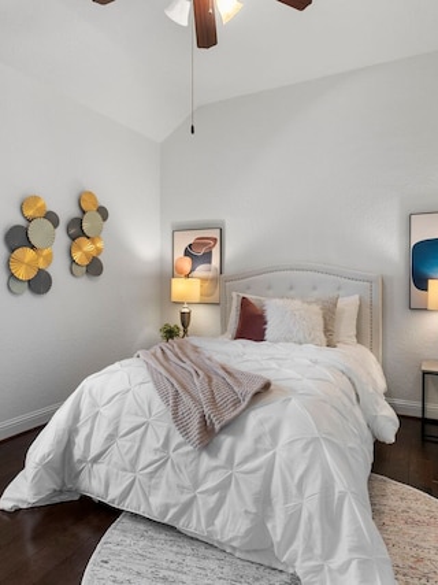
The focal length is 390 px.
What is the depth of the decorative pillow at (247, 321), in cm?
330.1
